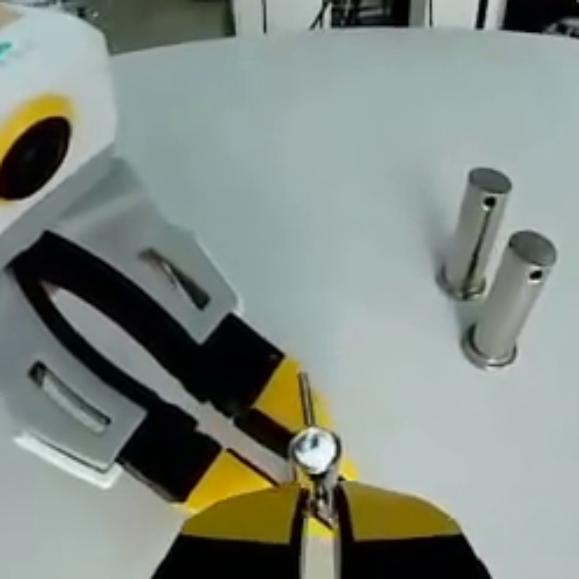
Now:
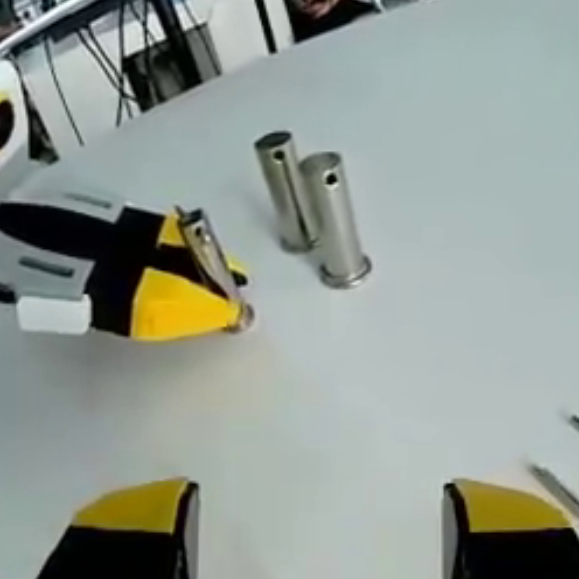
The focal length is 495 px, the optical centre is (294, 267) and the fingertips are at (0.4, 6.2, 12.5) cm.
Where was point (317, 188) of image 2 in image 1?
[518, 273]
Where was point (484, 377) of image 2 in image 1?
[554, 538]
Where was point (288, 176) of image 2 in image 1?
[486, 225]
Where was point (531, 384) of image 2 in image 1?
out of view
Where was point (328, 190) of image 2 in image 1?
[526, 280]
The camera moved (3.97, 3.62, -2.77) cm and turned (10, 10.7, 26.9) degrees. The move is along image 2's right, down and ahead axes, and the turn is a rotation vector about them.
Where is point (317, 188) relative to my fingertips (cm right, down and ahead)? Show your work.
Same point in image 1: (518, 273)
Lens distortion: too large to triangulate
Estimated depth ≈ 21.1 cm
Right of the camera = (x - centre x) × depth / focal length = (317 - 294) × 21.1 / 495 = 1.0 cm
Down from the camera = (y - centre y) × depth / focal length = (188 - 267) × 21.1 / 495 = -3.4 cm
Offset = (right, down, depth) - fingertips = (1.0, -3.4, 21.1) - (0.4, 6.2, 12.5) = (0.6, -9.6, 8.6) cm
Between the fingers? no
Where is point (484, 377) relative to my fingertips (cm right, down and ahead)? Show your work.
Same point in image 1: (554, 538)
Lens distortion: too large to triangulate
Estimated depth ≈ 18.2 cm
Right of the camera ≈ 7.5 cm
Down from the camera ≈ 4.3 cm
Offset = (right, down, depth) - fingertips = (7.5, 4.3, 18.2) - (0.4, 6.2, 12.5) = (7.1, -1.9, 5.7) cm
Between the fingers? no
